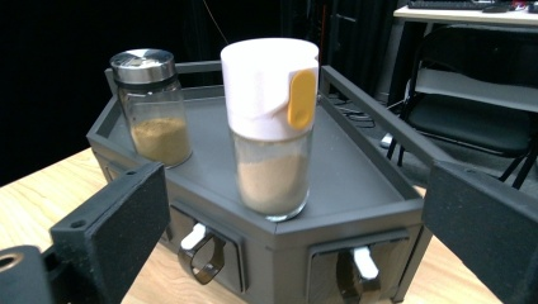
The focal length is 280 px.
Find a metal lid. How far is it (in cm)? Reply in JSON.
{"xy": [141, 72], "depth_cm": 23.8}
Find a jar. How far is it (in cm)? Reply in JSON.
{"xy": [163, 122], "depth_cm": 26.4}
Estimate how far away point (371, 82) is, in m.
2.02
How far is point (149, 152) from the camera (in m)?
0.28
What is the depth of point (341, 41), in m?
1.86
